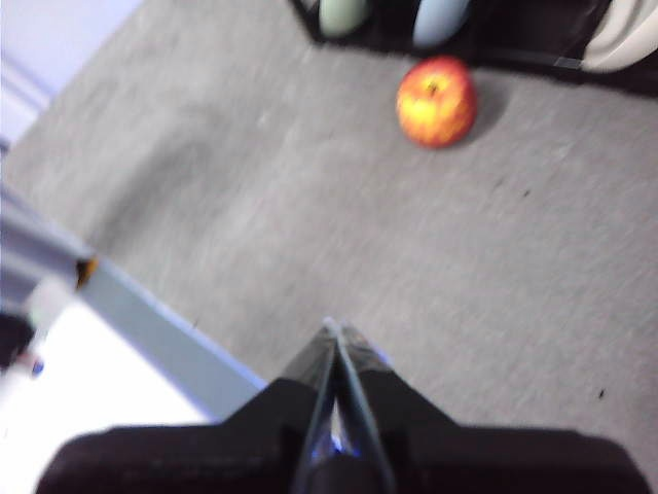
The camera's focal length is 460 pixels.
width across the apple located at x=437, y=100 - 7 cm
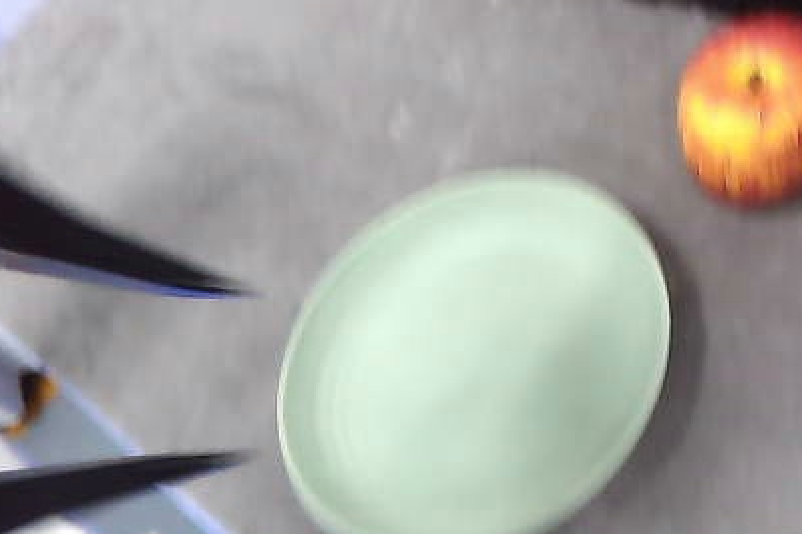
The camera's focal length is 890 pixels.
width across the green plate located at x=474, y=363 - 21 cm
